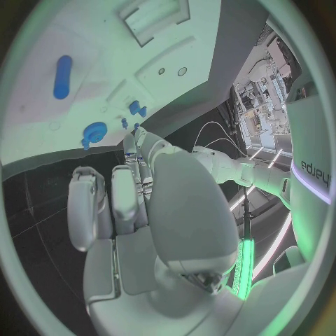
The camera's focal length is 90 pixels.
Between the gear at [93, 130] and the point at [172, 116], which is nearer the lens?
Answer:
Of the gear at [93, 130] and the point at [172, 116], the one nearer the lens is the gear at [93, 130].
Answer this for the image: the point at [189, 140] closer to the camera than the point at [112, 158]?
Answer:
Yes
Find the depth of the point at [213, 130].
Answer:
From the lens, the point at [213, 130] is about 60.8 cm away.
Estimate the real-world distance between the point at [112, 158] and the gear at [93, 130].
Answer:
The distance separating the point at [112, 158] and the gear at [93, 130] is roughly 76.9 cm.
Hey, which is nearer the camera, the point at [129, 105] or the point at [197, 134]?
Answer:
Between the point at [197, 134] and the point at [129, 105], the nearer to the camera turns out to be the point at [129, 105].
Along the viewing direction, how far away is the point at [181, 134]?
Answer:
Relative to the camera, the point at [181, 134] sits at a depth of 64.9 cm.
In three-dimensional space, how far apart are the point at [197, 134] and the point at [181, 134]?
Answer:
The Euclidean distance from the point at [197, 134] to the point at [181, 134] measures 11.0 cm.
